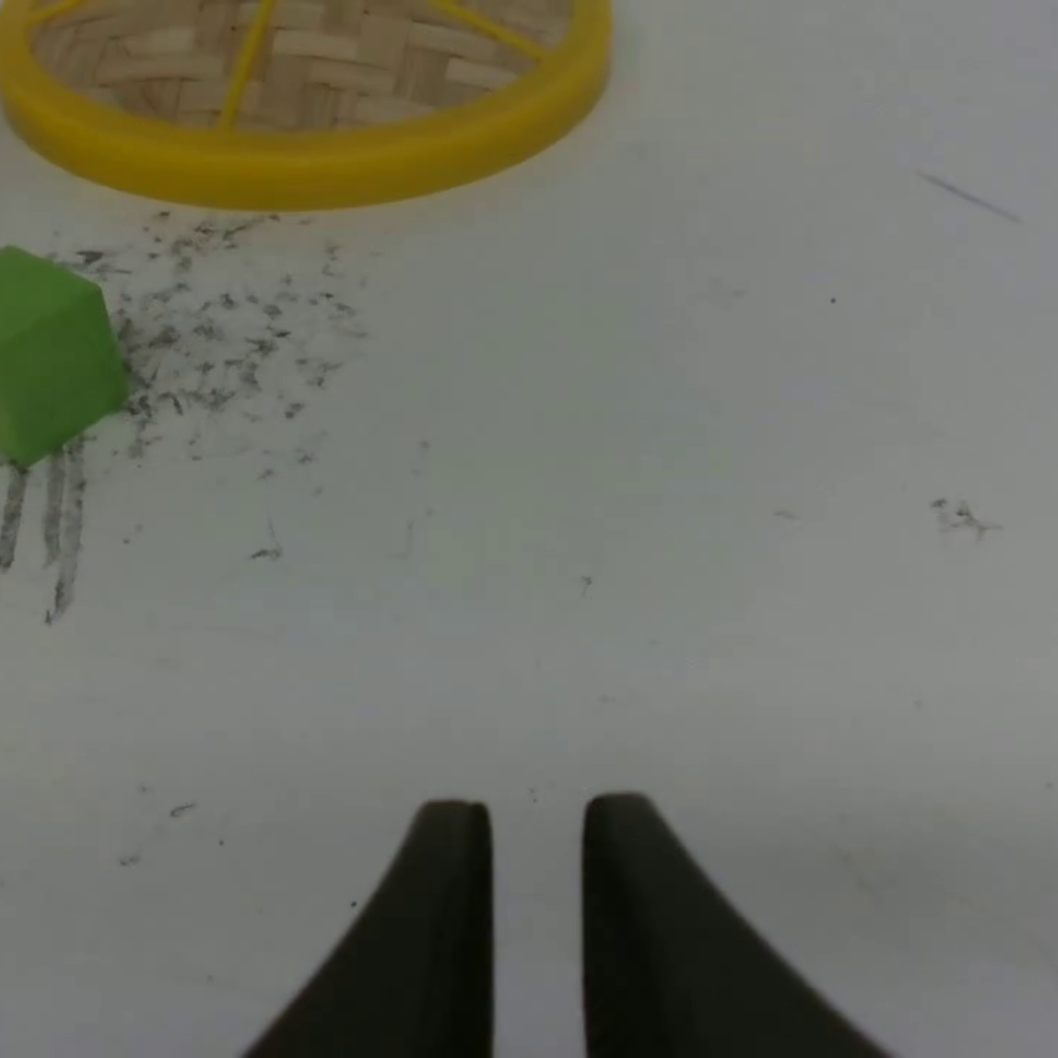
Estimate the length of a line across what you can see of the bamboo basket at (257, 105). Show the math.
True size ≈ 19.6 cm
Edge pixels: (6, 104), (592, 104)
Apparent size = 592 - 6 = 586 px
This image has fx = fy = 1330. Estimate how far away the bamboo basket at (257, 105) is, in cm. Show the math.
Distance from the camera = focal length * true size / apparent size = 1330 * 19.6 / 586 = 44.5 cm
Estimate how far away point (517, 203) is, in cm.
42.6
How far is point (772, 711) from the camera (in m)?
0.277
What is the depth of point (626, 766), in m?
0.267
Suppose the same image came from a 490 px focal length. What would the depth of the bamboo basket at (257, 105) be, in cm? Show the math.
Distance from the camera = focal length * true size / apparent size = 490 * 19.6 / 586 = 16.4 cm
